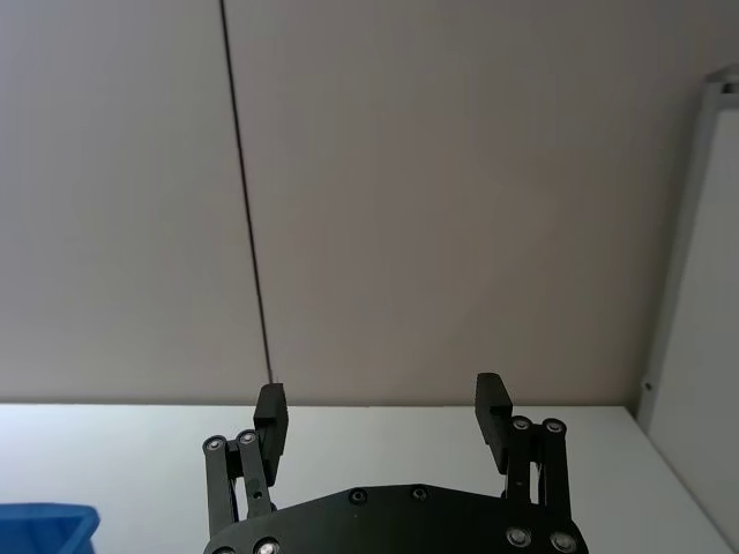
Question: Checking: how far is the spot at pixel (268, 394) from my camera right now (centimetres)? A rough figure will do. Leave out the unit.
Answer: 16

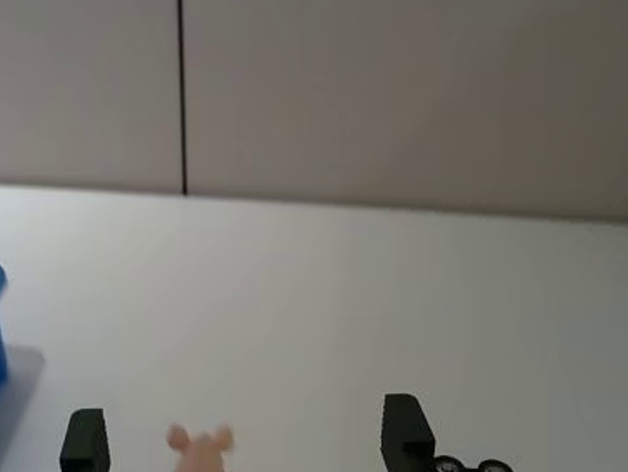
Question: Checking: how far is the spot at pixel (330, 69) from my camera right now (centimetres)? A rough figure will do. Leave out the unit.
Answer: 53

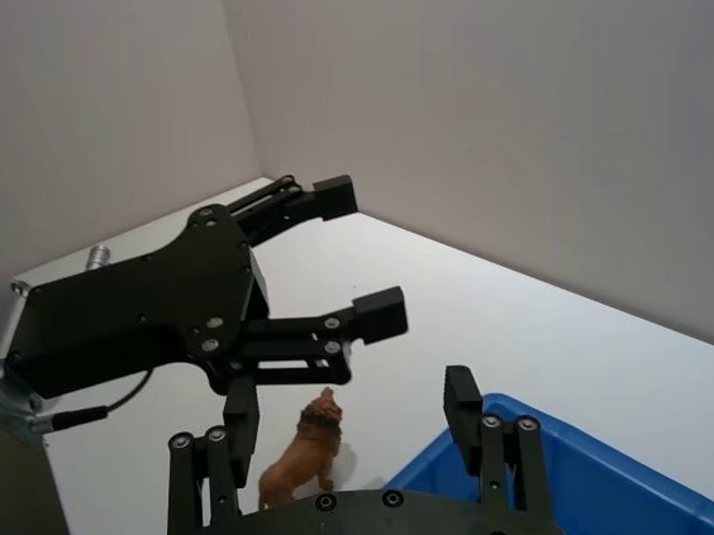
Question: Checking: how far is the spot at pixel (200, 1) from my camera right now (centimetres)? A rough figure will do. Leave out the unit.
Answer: 77

